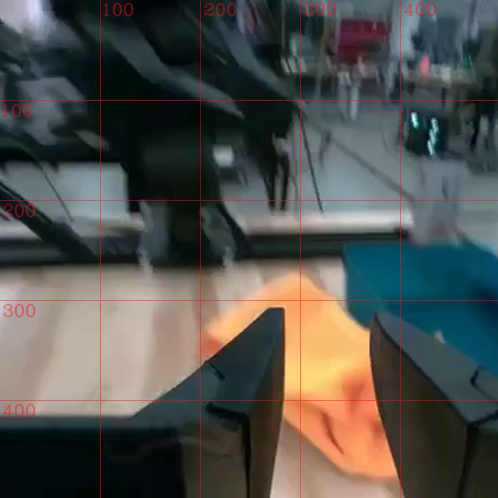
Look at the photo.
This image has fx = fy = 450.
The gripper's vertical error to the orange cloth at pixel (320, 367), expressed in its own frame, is 15.2cm down.
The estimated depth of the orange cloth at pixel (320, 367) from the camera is 35.0cm.
